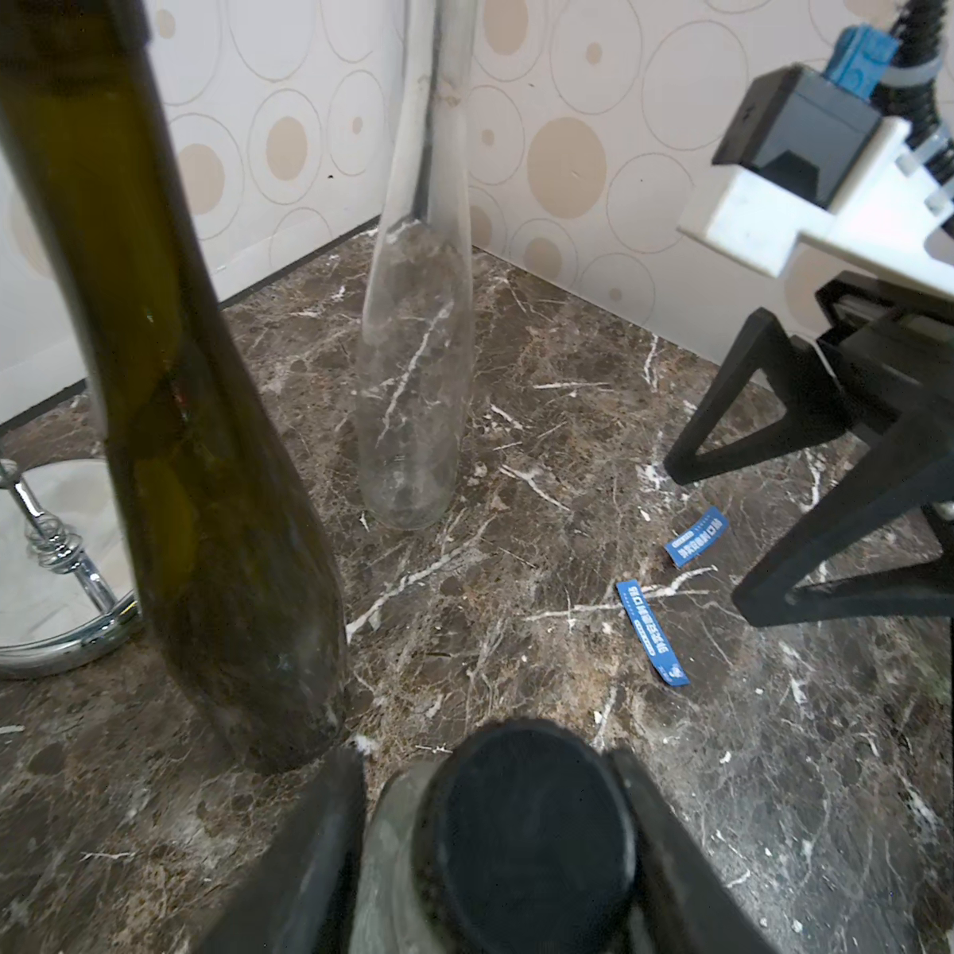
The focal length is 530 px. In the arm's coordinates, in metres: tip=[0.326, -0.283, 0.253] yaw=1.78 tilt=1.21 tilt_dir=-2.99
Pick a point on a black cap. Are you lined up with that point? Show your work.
Black cap: pixel (533, 832)
Where the gripper would land, going straight down: (478, 776)
Offset right in the image ≈ 0.002 m
Offset up in the image ≈ -0.013 m
Image right, in the arm's axes = (cos(yaw), sin(yaw)) = (cos(1.78), sin(1.78)) = (-0.208, 0.978)
Image up, in the arm's axes = (-sin(yaw), cos(yaw)) = (-0.978, -0.208)
Move = offset right * image right + offset up * image up = 0.002 * (-0.208, 0.978) + (-0.013) * (-0.978, -0.208) = (0.012, 0.005) m
Target = tip + move = (0.326, -0.283) + (0.012, 0.005) = (0.338, -0.278) m
Distance to move = sqrt(0.012^2 + 0.005^2) = 0.013 m
Lined up (within 0.02 m)? 0.013 < 0.02, so yes
